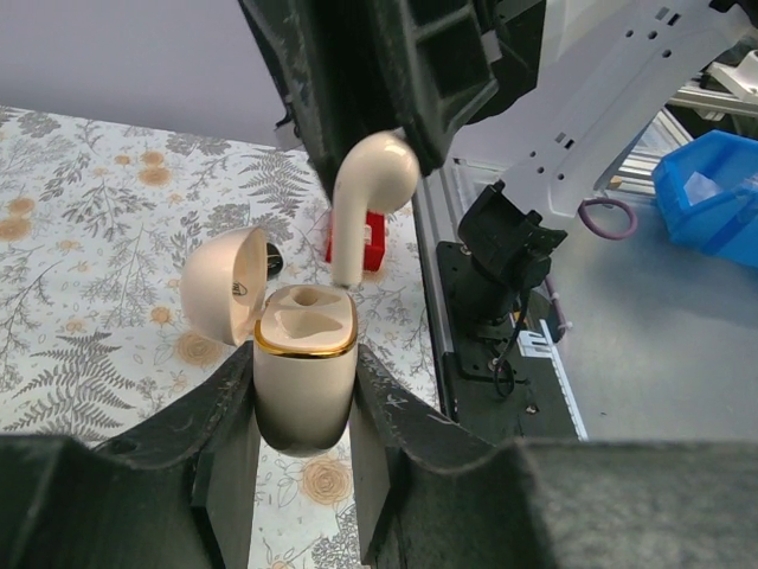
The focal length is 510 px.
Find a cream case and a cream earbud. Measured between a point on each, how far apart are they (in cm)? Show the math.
Cream case: pixel (300, 325), depth ≈ 10.8 cm
Cream earbud: pixel (380, 168), depth ≈ 9.6 cm
Offset across the image ≈ 3.4 cm
Depth offset = 10.8 − 9.6 = 1.2 cm
Straight-line distance = √(offset across the image² + depth offset²) = √(3.4² + 1.2²) = 3.6 cm
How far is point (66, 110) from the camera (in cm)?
75.1
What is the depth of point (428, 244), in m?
0.64
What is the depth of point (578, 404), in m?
0.51
